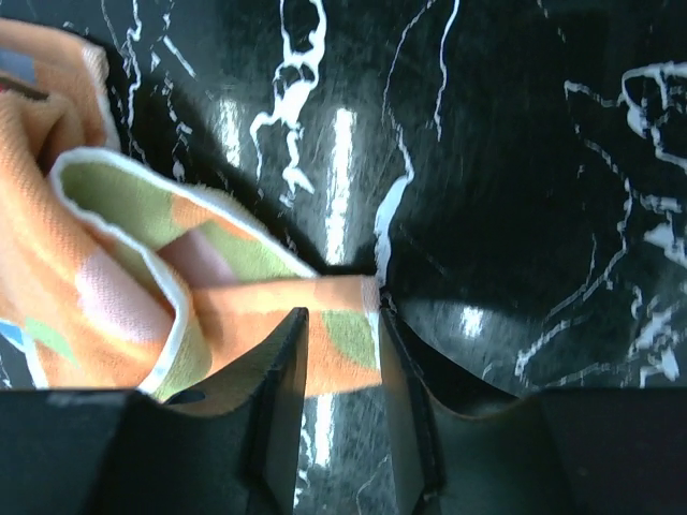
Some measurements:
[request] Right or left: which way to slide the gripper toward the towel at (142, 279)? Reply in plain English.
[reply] Relative to the gripper, the towel at (142, 279) is on the left.
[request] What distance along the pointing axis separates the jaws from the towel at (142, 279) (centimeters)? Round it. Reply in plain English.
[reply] Along the gripper's pointing direction, the towel at (142, 279) lies ahead of the fingertips by 2cm.
